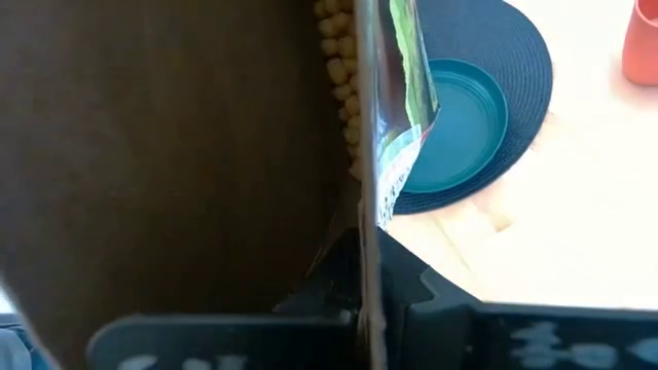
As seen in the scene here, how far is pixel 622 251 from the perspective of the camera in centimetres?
32.9

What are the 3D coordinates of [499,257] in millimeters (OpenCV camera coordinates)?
(195, 82, 377)

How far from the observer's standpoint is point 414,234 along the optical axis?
0.431 metres

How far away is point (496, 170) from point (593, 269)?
0.141 m

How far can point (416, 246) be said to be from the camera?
425mm

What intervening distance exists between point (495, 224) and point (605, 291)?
0.116 metres

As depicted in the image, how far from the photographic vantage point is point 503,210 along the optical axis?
39.2 centimetres

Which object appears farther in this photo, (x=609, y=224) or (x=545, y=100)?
(x=545, y=100)

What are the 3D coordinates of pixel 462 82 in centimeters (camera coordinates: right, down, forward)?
(18.3, -14.0, 45.3)

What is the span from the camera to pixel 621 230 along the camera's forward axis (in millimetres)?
334

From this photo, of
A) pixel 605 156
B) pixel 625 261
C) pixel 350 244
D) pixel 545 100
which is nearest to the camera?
pixel 350 244

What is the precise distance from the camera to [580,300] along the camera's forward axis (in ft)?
1.084

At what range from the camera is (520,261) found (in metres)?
0.366

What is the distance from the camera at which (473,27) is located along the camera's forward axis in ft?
1.617

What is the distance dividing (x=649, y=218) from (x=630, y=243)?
0.099ft

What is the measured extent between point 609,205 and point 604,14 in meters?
0.249

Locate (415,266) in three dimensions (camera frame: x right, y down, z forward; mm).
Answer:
(19, 18, 73)

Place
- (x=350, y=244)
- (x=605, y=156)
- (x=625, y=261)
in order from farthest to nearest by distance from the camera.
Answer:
(x=605, y=156) > (x=625, y=261) > (x=350, y=244)

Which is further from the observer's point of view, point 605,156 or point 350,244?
point 605,156

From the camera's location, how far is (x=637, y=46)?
1.091 feet

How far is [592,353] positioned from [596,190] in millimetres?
414

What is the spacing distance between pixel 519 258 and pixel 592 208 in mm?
91

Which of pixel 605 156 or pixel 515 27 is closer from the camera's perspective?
pixel 605 156
